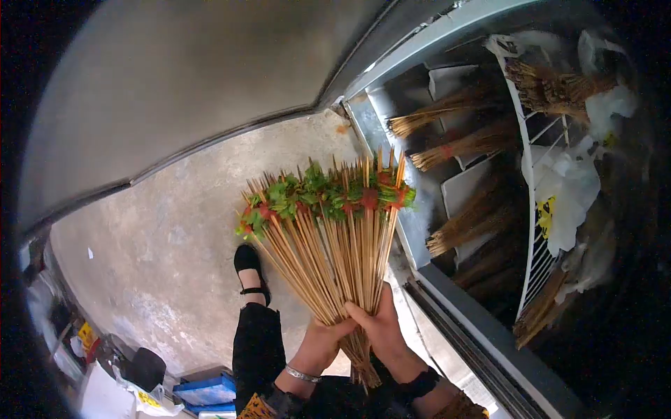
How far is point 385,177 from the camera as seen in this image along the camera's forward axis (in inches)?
11.19

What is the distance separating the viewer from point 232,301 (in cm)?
68.7

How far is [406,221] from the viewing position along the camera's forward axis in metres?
0.560

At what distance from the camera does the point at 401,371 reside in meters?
0.266

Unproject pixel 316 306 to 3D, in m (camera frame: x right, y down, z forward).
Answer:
(-0.044, 0.128, 0.304)

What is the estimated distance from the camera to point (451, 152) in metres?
0.457

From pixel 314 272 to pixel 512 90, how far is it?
13.35 inches

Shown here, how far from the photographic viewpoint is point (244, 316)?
1.717ft

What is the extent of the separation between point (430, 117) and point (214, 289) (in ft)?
2.861

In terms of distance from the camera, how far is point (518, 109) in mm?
134

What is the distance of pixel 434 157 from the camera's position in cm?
44.8

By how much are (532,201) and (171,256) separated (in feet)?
3.194

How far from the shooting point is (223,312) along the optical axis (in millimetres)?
691

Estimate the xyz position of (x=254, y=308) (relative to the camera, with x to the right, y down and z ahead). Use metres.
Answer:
(-0.267, 0.255, 0.554)

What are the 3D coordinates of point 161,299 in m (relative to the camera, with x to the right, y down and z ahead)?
(-0.764, 0.322, 0.599)

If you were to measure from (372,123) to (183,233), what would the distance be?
2.319 ft
